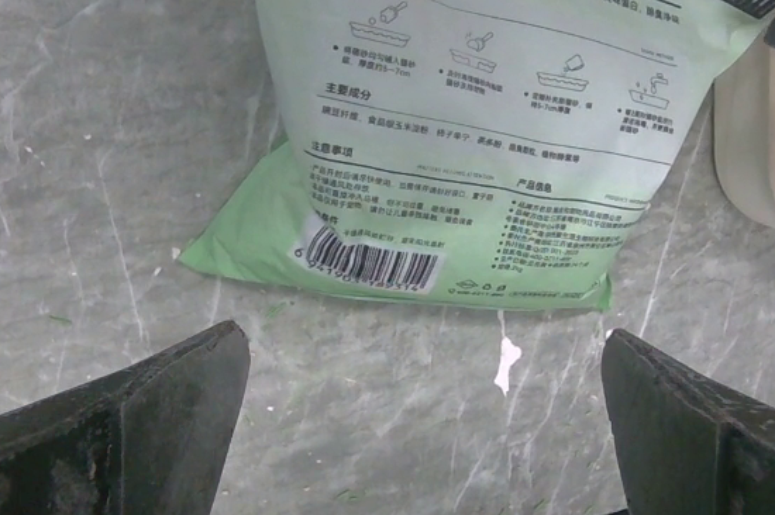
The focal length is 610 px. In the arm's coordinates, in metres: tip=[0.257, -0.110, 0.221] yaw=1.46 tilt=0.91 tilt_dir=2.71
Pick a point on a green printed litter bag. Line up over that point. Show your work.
Green printed litter bag: at (496, 58)
Where the gripper would land: (315, 282)
Error right in the picture ≈ 0.070 m
Error up in the picture ≈ 0.101 m
Picture right, in the arm's axes = (cos(yaw), sin(yaw)) = (cos(1.46), sin(1.46)) = (0.111, 0.994)
Picture up, in the arm's axes = (-sin(yaw), cos(yaw)) = (-0.994, 0.111)
Move = error right × picture right + error up × picture up = 0.070 × (0.111, 0.994) + 0.101 × (-0.994, 0.111) = (-0.093, 0.081) m
New position = tip + move = (0.257, -0.110) + (-0.093, 0.081) = (0.164, -0.029) m
Length of the move = √((-0.093)² + 0.081²) = 0.123 m
Lined up before the move (within 0.02 m)? 0.123 ≥ 0.02, so no
